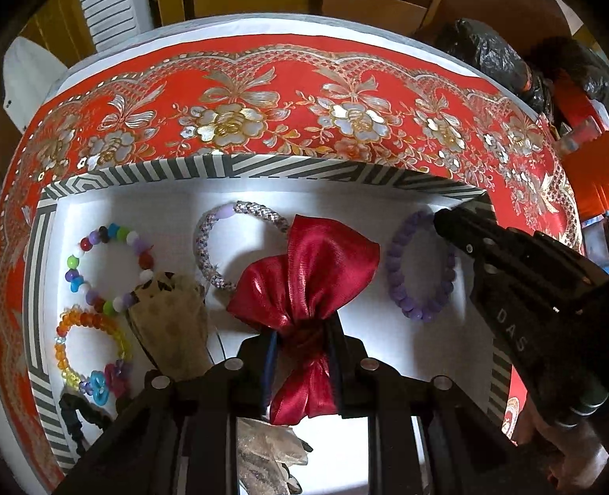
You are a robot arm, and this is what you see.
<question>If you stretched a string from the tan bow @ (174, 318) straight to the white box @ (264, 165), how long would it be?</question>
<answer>Just about 8.9 cm.</answer>
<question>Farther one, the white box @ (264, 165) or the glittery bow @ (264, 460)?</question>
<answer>the white box</answer>
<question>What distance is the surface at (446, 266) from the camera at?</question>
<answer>Looks like 16.0 cm.</answer>
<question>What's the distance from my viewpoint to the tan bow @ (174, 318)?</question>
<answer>Estimated at 9.1 cm.</answer>
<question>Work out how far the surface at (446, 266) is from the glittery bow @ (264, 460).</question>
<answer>17.2 cm or so.</answer>
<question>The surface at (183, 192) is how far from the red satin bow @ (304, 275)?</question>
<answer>Best guess: 9.3 cm.</answer>
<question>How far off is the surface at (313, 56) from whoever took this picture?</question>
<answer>That's 20.6 cm.</answer>
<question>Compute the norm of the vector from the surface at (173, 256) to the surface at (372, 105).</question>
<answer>That's roughly 21.1 cm.</answer>
